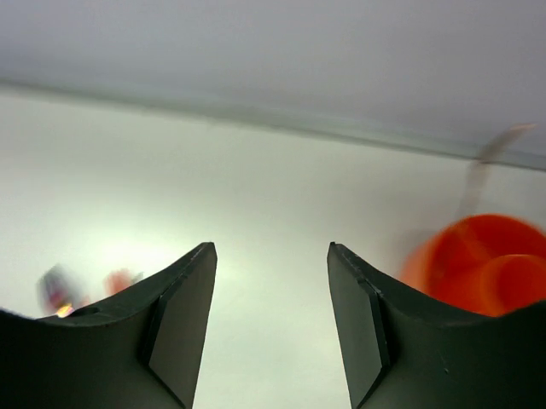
From the camera, how far is the container at (486, 265)? Use cm. No need to be exact. Say it as you would aloud. Answer: twenty-nine centimetres
Depth reading at the spot at (135, 178)? Use cm. No need to be exact. Say it as you would aloud. Answer: forty-one centimetres
Could you tell me how far apart the container at (486, 265) and the spot at (259, 225) really are? Use cm. No need to be exact. Say it as you would aloud. Answer: twenty-three centimetres
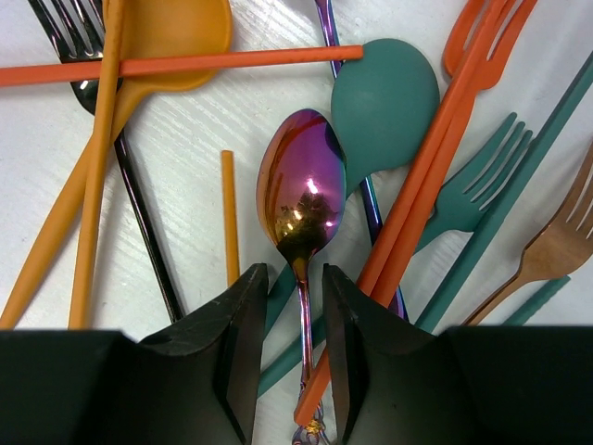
From the camera, how far is the purple spoon at (301, 186)? Use cm. No need to be exact. Say it as you would aloud. Answer: twelve centimetres
Depth reading at the spot at (334, 25)? Use cm. No need to be exact. Say it as you would aloud. Answer: thirteen centimetres
Could you tell me how far apart the spot at (523, 34) and the purple spoon at (301, 186) really are? Use cm. No need to be exact. Say it as you would aloud. Answer: ten centimetres
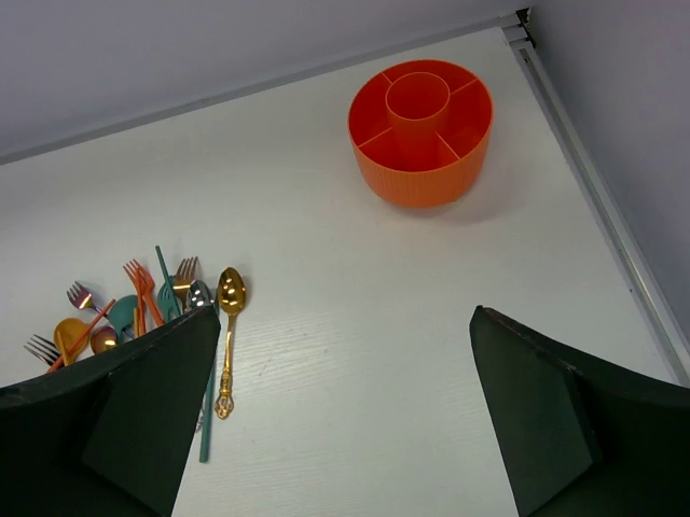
From the camera, how far is the gold spoon at (228, 337)? Use cm. No need to be exact. Say it as you would aloud. Answer: forty-seven centimetres
Depth reading at the spot at (684, 223)? Use cm. No need to be exact. Say it as you would aloud. Answer: forty centimetres
Could you tell me how far apart the spot at (684, 223) and the gold spoon at (228, 337) really are? Use cm. No need to be exact. Say it as you would aloud. Answer: forty-seven centimetres
